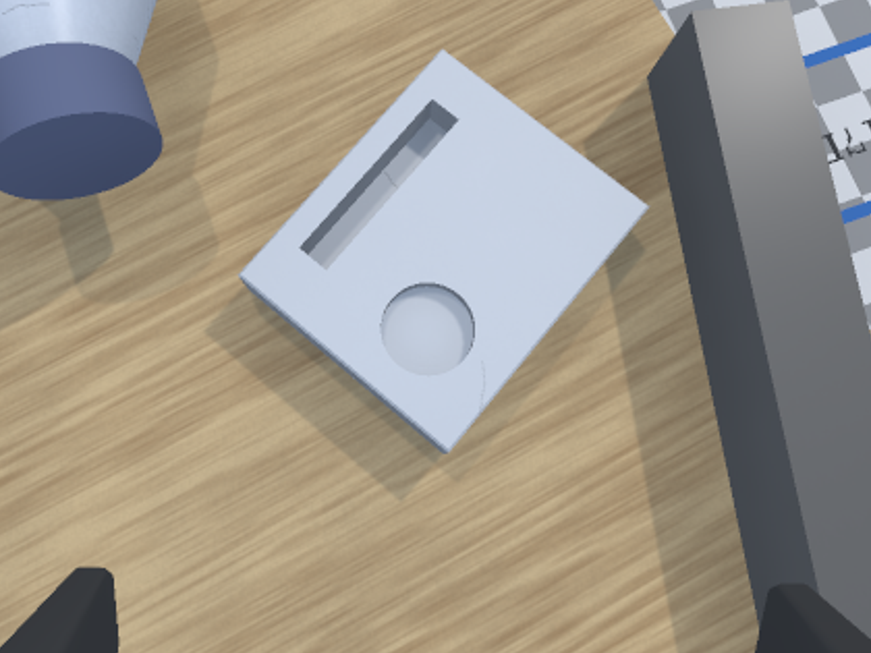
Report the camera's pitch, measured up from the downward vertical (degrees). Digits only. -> 11
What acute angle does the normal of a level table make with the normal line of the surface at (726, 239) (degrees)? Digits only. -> 90
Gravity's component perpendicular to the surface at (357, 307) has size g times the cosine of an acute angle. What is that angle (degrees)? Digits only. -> 0
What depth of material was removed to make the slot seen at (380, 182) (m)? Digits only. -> 0.009
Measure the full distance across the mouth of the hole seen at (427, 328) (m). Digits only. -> 0.018
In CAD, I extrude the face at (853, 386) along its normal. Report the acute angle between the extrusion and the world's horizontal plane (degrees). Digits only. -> 90
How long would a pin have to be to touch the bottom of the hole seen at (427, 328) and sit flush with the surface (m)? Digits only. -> 0.003
